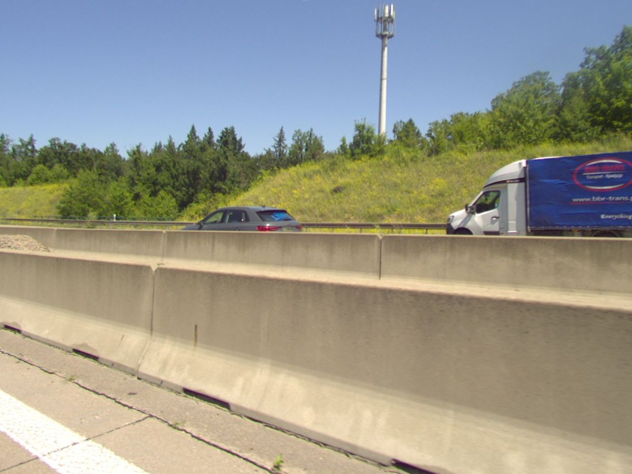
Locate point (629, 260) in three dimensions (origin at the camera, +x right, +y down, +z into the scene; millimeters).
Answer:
(3578, 264, 5773)

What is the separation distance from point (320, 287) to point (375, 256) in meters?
1.13

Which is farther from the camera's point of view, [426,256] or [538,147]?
[538,147]

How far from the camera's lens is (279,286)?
892 cm

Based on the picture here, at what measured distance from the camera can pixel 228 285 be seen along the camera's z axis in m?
9.87

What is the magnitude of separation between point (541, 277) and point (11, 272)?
279 inches

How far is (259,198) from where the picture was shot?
1660 inches

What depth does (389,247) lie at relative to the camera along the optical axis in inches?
303

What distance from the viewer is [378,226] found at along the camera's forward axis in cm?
1164

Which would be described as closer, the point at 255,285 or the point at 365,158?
the point at 255,285

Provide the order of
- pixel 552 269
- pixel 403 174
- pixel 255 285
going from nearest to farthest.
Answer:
pixel 552 269 < pixel 255 285 < pixel 403 174

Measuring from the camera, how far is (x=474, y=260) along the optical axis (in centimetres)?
692

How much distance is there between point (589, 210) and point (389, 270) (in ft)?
32.9

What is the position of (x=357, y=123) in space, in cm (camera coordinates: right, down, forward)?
(360, -957, 4278)

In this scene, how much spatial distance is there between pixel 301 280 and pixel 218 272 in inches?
89.7

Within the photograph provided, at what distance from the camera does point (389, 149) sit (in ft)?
134

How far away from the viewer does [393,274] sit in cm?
764

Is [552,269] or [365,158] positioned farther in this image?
[365,158]

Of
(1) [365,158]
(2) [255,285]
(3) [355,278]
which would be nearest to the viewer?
(3) [355,278]

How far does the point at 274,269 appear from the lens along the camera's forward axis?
9217 millimetres

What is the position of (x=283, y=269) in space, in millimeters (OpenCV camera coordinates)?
(-597, 585, 9112)

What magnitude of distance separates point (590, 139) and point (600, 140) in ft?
3.77

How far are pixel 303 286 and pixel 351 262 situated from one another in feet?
3.34
